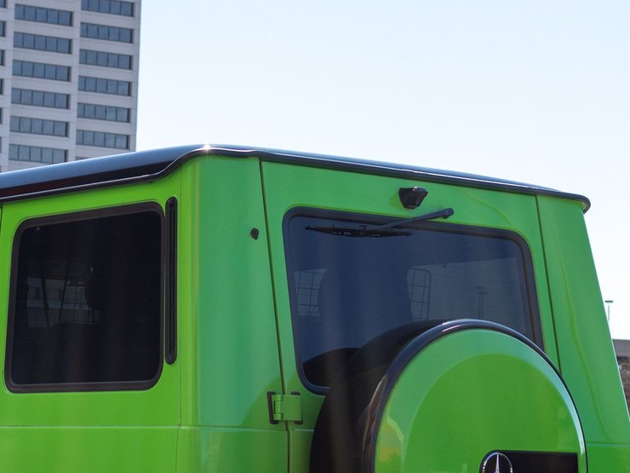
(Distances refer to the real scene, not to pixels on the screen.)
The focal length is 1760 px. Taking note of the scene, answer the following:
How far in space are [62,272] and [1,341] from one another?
0.35 m

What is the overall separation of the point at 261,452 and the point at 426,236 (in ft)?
3.78

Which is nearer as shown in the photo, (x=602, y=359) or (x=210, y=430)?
(x=210, y=430)

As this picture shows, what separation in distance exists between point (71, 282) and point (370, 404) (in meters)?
1.17

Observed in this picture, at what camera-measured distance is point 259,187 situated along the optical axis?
5508mm

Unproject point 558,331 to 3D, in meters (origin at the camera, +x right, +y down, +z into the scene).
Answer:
(0.86, 0.34, 6.32)

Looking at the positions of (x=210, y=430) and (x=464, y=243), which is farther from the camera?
(x=464, y=243)

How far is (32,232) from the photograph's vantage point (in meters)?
5.96

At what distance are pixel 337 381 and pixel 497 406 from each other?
50cm

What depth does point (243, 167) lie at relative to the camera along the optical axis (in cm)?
549

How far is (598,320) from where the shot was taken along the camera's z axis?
6498mm

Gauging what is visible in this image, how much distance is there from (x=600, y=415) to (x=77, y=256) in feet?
6.30

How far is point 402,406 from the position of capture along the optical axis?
205 inches

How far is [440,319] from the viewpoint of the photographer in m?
5.90

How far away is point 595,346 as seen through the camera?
6411 millimetres

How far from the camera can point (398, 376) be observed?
17.2 feet

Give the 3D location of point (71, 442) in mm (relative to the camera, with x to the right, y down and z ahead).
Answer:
(-765, 649, 5481)

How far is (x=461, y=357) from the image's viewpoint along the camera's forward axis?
5.38 metres

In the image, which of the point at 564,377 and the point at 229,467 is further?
the point at 564,377

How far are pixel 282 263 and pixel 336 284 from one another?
253mm

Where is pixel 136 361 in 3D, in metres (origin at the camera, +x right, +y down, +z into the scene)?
(-0.55, 0.39, 5.40)
